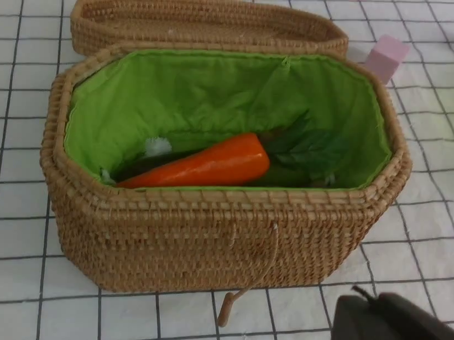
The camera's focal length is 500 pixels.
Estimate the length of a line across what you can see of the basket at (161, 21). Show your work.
Real size: about 27.4 cm
Edges: (71, 27), (338, 28)
Apparent size = sqrt((338 - 71)^2 + (28 - 27)^2) = 267 px
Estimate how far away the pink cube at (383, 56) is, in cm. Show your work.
Real size: about 3.5 cm
Edges: (372, 48), (398, 66)
Apparent size = sqrt((398 - 372)^2 + (66 - 48)^2) = 32 px
Distance from the camera = focal length * real size / apparent size = 500 * 3.5 / 32 = 54.7 cm
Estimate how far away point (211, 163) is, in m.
0.404
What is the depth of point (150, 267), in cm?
38.1
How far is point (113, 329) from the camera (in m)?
0.409
